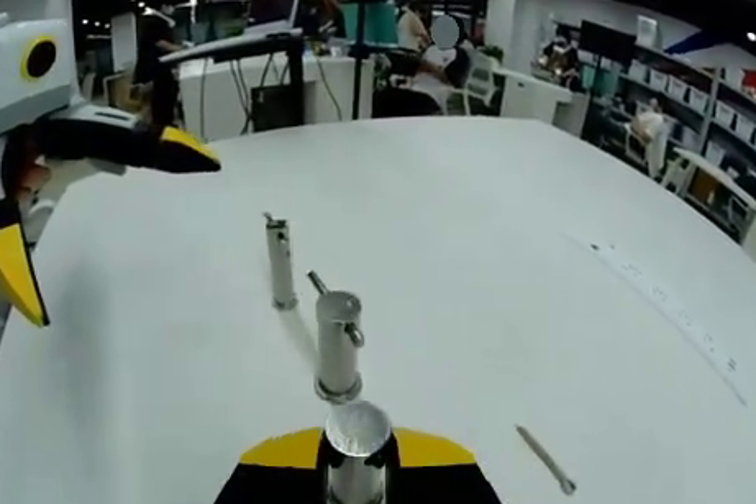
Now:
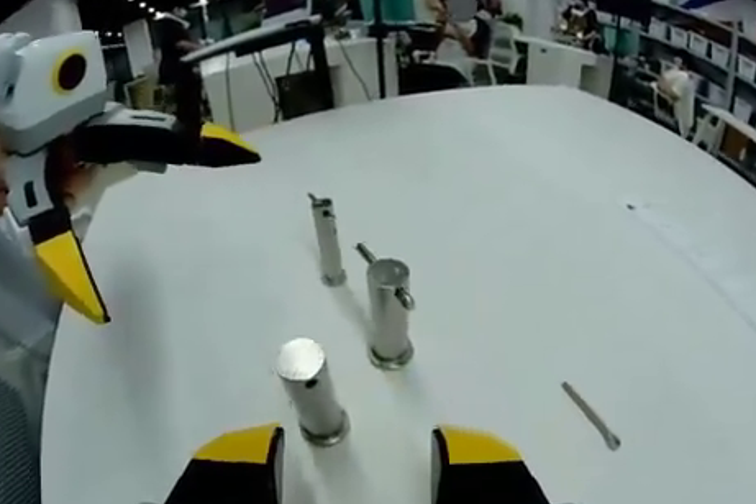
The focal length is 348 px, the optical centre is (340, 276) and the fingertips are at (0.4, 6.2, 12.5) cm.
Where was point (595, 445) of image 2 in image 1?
[550, 488]
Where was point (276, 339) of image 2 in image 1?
[221, 359]
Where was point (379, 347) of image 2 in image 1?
[327, 380]
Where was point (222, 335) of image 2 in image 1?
[167, 350]
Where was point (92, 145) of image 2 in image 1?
[53, 138]
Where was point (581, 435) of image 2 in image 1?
[536, 478]
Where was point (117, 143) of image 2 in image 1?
[78, 139]
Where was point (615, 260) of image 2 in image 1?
[576, 301]
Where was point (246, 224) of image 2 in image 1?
[201, 236]
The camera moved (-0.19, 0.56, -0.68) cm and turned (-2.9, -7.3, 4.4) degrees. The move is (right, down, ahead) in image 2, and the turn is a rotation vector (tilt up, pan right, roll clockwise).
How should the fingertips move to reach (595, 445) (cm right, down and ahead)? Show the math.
Same point in image 1: (550, 488)
Lens distortion: too large to triangulate
Depth by eye ≈ 13.1 cm
Right of the camera ≈ 13.5 cm
Down from the camera ≈ 9.0 cm
Offset = (right, down, depth) - fingertips = (13.5, 9.0, 13.1) - (0.4, 6.2, 12.5) = (13.1, 2.8, 0.6) cm
Between the fingers? no
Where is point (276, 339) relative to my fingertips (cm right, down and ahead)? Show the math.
Same point in image 1: (221, 359)
Lens distortion: small
Without the rotation = (221, 359) rotated by (2.9, 7.3, -4.4) degrees = (275, 345)
Parallax in y = 345 - 339 = 6 px, too small to triangulate
Depth by eye ≈ 21.4 cm
Right of the camera = (x - centre x) * depth / focal length = (276 - 340) * 21.4 / 348 = -3.9 cm
Down from the camera = (y - centre y) * depth / focal length = (339 - 276) * 21.4 / 348 = 3.9 cm
Offset = (right, down, depth) - fingertips = (-3.9, 3.9, 21.4) - (0.4, 6.2, 12.5) = (-4.3, -2.3, 8.9) cm
Between the fingers? no
